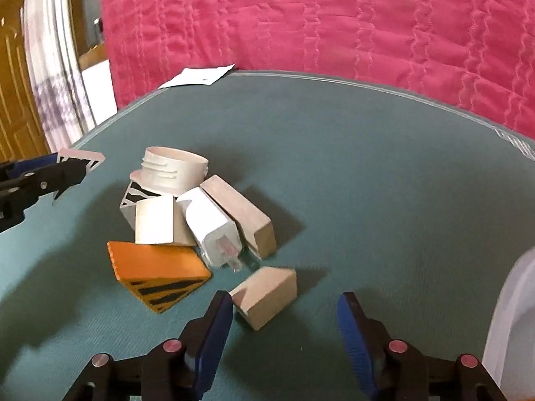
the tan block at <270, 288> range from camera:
11.5 cm.
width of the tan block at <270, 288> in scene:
3.2 cm.
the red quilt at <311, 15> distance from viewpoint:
34.1 cm.
